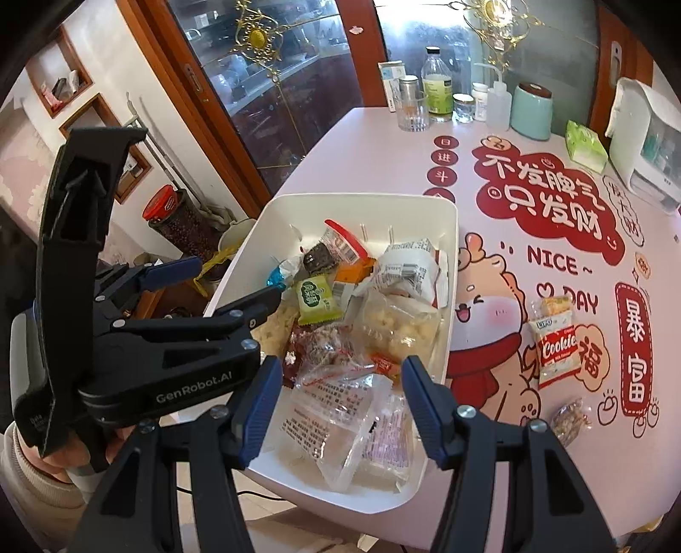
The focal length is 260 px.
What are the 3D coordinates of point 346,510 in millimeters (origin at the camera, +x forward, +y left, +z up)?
(203, -5, -229)

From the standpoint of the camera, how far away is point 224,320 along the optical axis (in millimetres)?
116

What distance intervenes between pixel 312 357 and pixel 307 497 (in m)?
0.162

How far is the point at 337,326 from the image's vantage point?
0.268 metres

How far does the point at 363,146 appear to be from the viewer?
19.40 inches

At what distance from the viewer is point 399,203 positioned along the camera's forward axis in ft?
0.928

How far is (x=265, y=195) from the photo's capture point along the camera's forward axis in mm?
1197

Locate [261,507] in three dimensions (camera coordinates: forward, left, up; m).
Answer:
(0.770, 0.331, -0.893)

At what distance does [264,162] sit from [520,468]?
48.44 inches

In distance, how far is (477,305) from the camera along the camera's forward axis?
10.95 inches

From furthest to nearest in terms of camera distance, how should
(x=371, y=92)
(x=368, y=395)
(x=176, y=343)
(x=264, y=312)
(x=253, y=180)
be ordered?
(x=253, y=180) > (x=371, y=92) > (x=368, y=395) > (x=264, y=312) > (x=176, y=343)

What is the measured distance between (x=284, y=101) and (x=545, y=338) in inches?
37.93

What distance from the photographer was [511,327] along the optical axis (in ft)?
0.834

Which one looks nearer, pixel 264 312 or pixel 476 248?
pixel 264 312

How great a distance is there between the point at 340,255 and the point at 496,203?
264 millimetres

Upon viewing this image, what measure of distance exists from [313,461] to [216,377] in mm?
207

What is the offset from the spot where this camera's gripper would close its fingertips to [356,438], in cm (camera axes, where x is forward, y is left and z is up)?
(4.8, -1.0, -7.5)

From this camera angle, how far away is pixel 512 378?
22.8cm

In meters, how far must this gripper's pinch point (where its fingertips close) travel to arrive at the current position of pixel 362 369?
0.101

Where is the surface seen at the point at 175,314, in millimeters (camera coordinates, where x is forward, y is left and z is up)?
(946, 705, -91)

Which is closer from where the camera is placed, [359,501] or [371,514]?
[359,501]

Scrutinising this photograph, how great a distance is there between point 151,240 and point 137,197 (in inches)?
10.47

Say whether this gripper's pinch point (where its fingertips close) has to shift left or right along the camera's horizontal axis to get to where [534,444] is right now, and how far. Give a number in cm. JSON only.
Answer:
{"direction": "right", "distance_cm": 5.3}

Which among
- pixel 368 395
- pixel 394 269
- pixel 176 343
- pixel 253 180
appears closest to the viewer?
pixel 176 343

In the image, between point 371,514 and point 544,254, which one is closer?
point 371,514

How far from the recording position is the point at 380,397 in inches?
7.54

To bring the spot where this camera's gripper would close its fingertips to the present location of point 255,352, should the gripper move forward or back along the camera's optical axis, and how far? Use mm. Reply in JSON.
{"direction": "back", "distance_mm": 26}
